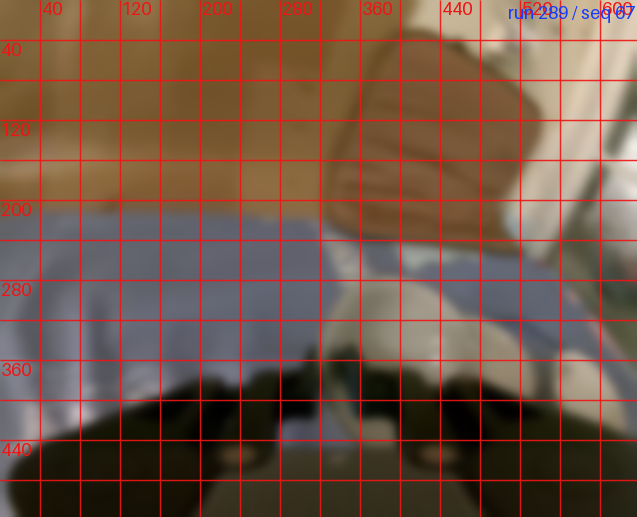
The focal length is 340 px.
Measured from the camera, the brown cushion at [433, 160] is 484mm away.
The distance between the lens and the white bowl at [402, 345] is 170mm.
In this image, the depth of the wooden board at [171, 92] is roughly 345mm.
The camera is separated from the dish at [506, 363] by 216mm.
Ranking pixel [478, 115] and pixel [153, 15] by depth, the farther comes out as pixel [478, 115].
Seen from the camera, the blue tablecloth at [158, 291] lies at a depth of 260mm.
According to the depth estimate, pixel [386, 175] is 477mm from the camera.
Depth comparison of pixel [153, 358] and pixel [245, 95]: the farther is pixel [245, 95].
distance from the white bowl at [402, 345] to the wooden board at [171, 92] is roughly 379mm
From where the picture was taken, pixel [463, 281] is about 368mm away.
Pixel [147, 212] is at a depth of 356mm.
